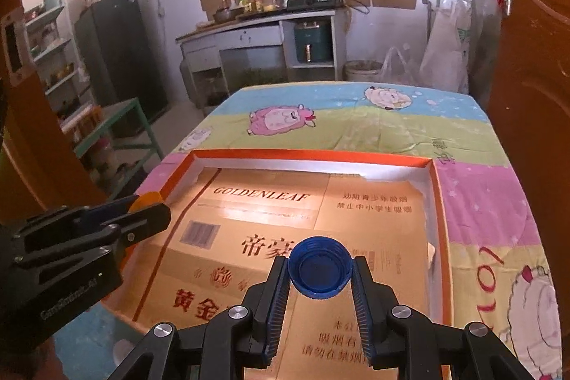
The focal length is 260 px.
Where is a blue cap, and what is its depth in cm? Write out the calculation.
Pixel: (320, 268)
Edge pixels: (320, 236), (320, 299)
Span in the image = 299 − 236 = 63 px
Real span ≈ 3.0 cm
Depth = focal length × real span ÷ span in the image = 260 × 3.0 ÷ 63 = 12.4 cm
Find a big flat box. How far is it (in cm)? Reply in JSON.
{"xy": [437, 212], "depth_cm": 21.1}
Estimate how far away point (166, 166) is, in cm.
34.6
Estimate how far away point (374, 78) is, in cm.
151.7
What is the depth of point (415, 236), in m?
0.21
